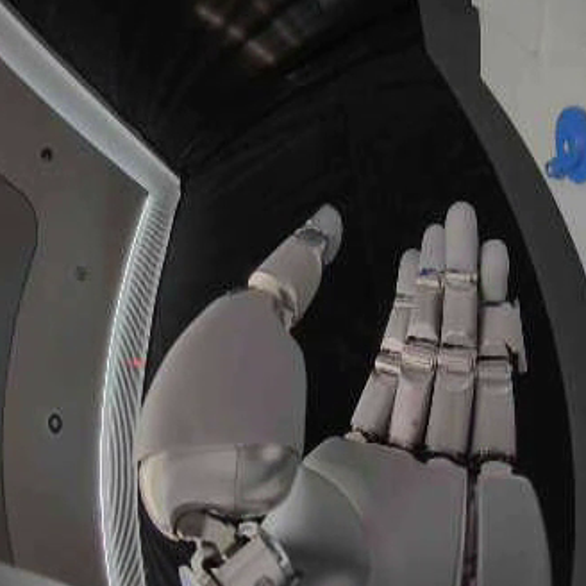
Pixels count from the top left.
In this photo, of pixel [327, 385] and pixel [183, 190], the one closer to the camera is pixel [327, 385].
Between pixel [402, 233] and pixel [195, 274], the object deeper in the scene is pixel [195, 274].
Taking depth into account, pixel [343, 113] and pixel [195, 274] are 93.8 cm apart.
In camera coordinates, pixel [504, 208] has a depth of 49.8 cm.
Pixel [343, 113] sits 93.5 cm from the camera.
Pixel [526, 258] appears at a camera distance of 43.7 cm.
